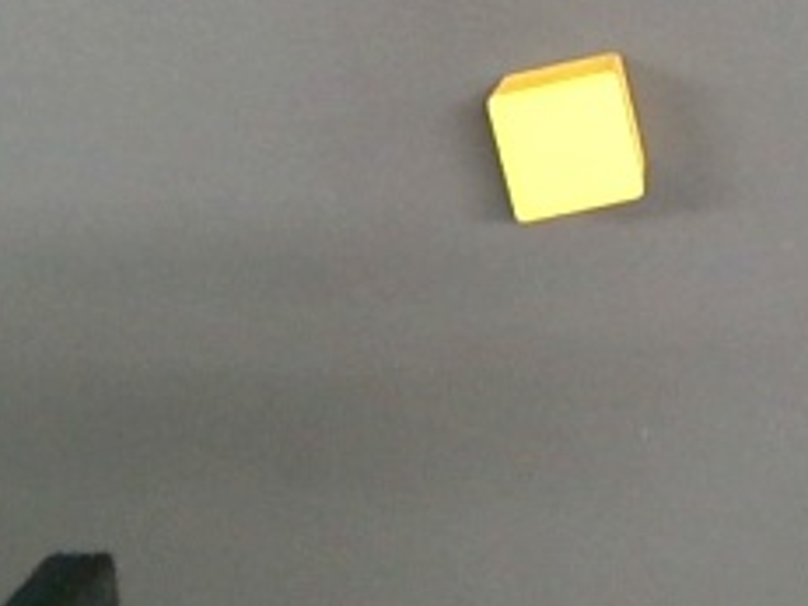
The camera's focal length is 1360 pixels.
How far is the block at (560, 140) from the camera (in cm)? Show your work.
Physical size ≈ 5.7 cm
Endpoints: (496, 156), (642, 122)
Size in the image = √((642 - 496)² + (156 - 122)²) = 150 px
Depth = focal length · physical size / size in the image = 1360 · 5.7 / 150 = 51.7 cm
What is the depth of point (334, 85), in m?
0.56
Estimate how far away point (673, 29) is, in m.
0.55
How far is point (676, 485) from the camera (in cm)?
58.9
